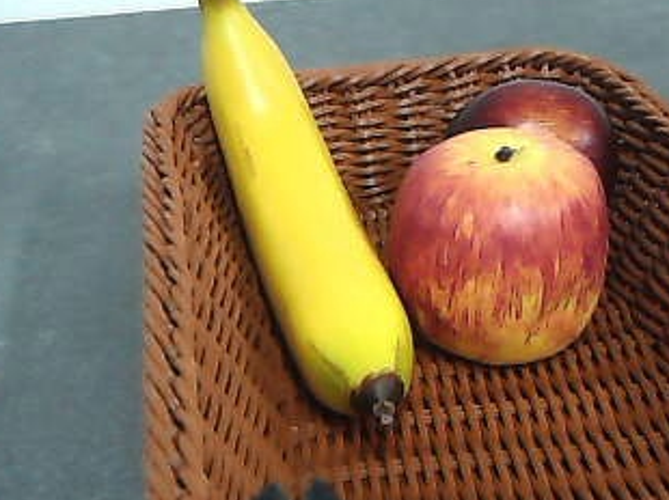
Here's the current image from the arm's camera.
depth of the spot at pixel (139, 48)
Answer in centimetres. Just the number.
63.5
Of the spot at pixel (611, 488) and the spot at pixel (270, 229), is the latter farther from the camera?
yes
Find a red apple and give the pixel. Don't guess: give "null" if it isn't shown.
(497, 244)
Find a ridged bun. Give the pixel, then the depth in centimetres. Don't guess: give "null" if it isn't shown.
null
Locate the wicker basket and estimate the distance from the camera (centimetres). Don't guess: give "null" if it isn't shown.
(240, 473), 24.8cm
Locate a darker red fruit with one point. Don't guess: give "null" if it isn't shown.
(540, 110)
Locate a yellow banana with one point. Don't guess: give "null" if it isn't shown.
(292, 190)
